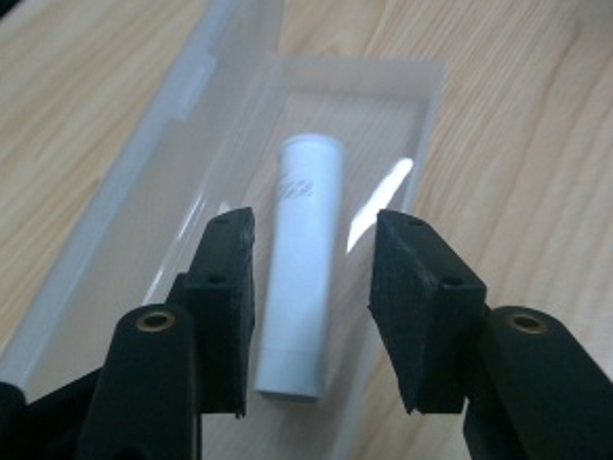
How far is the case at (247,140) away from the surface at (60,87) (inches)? My estimate is 5.6 inches.
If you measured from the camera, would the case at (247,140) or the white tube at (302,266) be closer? the white tube
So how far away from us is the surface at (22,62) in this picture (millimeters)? Around 285 millimeters.
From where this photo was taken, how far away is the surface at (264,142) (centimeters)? 20.4 centimeters, roughly.
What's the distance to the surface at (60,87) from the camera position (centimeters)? Its depth is about 26.2 centimeters.
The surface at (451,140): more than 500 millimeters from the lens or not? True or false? false
